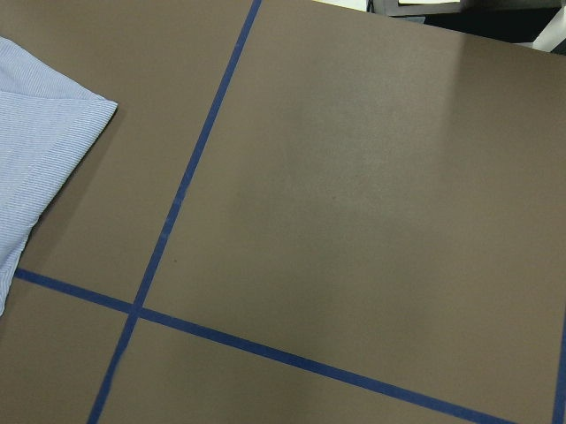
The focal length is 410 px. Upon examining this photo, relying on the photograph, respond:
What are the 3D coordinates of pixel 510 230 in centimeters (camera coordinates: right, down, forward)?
(22.8, 2.0, 41.1)

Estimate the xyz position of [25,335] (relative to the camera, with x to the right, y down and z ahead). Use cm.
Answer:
(-25.2, 12.1, 39.6)

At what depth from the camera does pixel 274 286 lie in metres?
0.402

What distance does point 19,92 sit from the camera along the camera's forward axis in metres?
0.474

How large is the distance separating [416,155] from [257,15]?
253mm

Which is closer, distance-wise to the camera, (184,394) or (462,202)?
(184,394)

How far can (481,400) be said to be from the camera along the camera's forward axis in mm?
369

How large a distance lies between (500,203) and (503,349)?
0.143m

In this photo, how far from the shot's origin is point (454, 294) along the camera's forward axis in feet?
1.297

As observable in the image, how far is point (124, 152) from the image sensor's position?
448 millimetres

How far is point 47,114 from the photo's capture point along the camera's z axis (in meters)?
0.461

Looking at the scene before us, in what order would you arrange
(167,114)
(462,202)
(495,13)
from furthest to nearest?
(495,13), (167,114), (462,202)

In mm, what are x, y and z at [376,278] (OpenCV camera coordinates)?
(90, 67, 401)

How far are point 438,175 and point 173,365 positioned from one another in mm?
325

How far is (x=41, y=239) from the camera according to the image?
0.424 m

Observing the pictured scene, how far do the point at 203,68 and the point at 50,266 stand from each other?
27.1cm

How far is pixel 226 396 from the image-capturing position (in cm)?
37.6

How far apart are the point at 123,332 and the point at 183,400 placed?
3.41 inches

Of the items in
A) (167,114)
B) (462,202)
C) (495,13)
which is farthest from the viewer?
(495,13)

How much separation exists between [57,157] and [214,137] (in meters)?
0.167

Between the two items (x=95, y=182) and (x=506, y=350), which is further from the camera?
(x=95, y=182)

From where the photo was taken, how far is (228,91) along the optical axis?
1.523ft

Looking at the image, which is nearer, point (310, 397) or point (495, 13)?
point (310, 397)
